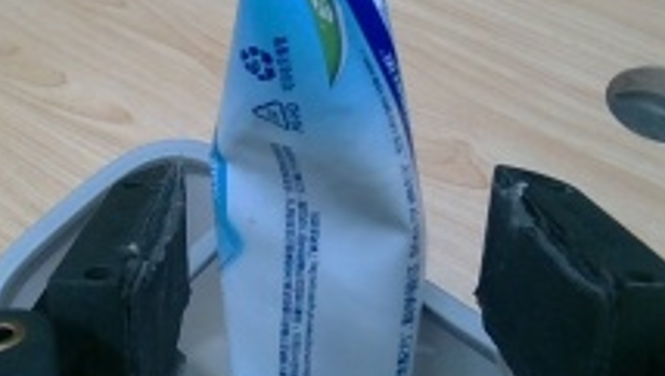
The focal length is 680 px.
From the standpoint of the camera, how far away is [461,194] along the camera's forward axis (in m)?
0.301

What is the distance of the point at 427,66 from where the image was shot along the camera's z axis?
0.348 meters

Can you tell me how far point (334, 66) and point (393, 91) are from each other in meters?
0.015

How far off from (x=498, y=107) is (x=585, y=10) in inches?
3.43

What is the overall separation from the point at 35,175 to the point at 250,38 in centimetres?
24.6

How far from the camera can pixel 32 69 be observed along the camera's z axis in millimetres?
354

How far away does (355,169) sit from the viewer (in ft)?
0.386

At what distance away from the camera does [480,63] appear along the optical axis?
348mm

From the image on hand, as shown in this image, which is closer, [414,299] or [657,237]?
[414,299]

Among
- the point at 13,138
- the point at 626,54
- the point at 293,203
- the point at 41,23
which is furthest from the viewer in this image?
the point at 41,23

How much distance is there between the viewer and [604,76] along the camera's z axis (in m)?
0.341

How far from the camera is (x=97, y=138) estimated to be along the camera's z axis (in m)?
0.325

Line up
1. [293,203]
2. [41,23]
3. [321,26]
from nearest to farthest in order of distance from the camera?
[321,26], [293,203], [41,23]

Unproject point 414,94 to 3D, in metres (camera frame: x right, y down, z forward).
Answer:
(0.040, -0.046, 0.337)

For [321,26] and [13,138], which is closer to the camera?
[321,26]

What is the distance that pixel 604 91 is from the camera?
335 millimetres

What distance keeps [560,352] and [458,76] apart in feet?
0.900

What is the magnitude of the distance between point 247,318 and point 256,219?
0.022 m

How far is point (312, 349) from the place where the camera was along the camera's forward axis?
0.133 meters

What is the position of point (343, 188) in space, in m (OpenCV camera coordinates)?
(0.002, 0.000, 0.120)

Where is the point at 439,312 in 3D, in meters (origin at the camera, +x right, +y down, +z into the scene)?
(0.023, 0.027, 0.146)

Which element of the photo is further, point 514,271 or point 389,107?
point 389,107
